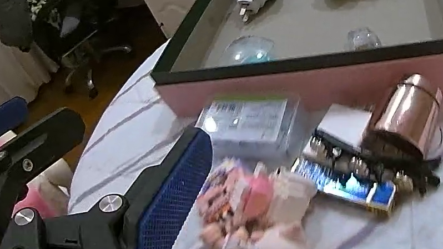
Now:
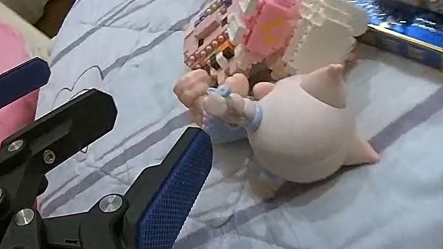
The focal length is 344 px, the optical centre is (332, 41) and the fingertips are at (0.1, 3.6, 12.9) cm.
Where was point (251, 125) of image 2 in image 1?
out of view
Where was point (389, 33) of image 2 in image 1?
[331, 193]
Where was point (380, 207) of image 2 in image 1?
out of view
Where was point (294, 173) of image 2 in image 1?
out of view
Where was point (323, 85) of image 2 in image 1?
[291, 233]
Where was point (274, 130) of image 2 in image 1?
out of view
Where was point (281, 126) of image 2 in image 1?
out of view
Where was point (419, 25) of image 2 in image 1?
[350, 184]
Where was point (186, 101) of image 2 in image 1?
[208, 244]
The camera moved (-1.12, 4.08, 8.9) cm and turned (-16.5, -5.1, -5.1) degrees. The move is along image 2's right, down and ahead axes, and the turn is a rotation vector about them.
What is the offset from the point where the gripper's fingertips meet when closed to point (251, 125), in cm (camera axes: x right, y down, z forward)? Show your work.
Same point in image 1: out of view, so can't triangulate
Depth ≈ 11.2 cm
Right of the camera ≈ -2.7 cm
Down from the camera ≈ 2.9 cm
From the fingertips = (right, down, depth) − fingertips = (-2.7, 2.9, 11.2) − (0.1, 3.6, 12.9) = (-2.8, -0.7, -1.7) cm
Between the fingers? maybe
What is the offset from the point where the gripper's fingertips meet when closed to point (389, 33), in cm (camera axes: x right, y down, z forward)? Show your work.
Same point in image 1: (331, 193)
Lens distortion: too large to triangulate
Depth ≈ 14.7 cm
Right of the camera = (x − centre x) × depth ÷ focal length = (389 − 332) × 14.7 ÷ 344 = 2.4 cm
Down from the camera = (y − centre y) × depth ÷ focal length = (33 − 41) × 14.7 ÷ 344 = -0.3 cm
From the fingertips = (right, down, depth) − fingertips = (2.4, -0.3, 14.7) − (0.1, 3.6, 12.9) = (2.3, -3.9, 1.8) cm
Between the fingers? no
